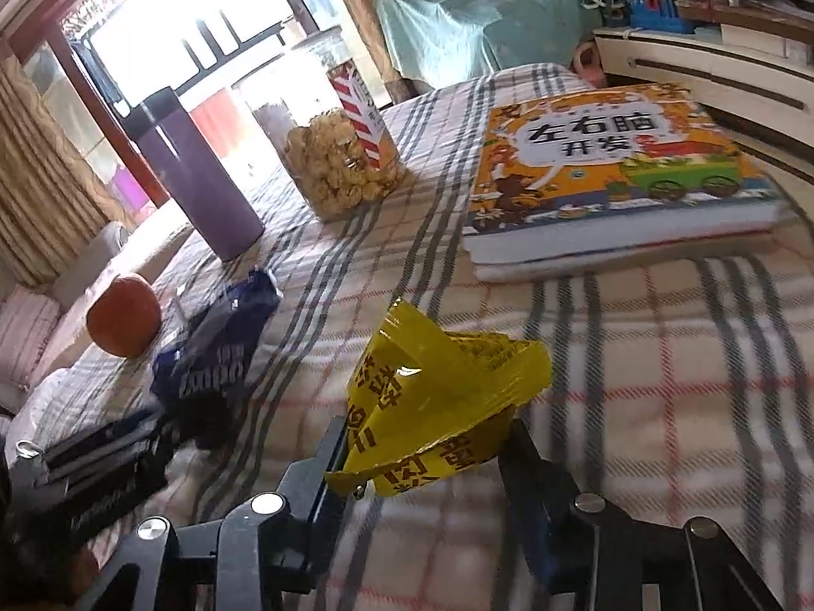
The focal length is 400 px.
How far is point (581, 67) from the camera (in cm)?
132.8
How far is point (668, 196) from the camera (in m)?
0.153
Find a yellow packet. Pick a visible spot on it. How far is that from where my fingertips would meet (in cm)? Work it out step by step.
Where the fingertips would meet: pixel (427, 434), depth ≈ 12.9 cm
Yellow packet: pixel (432, 398), depth ≈ 9.4 cm
Ahead = object depth - fingertip depth = 9.4 - 12.9 = -3.5 cm
Right of the fingertips ≈ 0.1 cm
Down from the fingertips ≈ -1.9 cm
Total distance = √(ahead² + right² + down²) = √((-3.5)² + 0.1² + (-1.9)²) = 4.0 cm
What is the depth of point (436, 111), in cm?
43.0
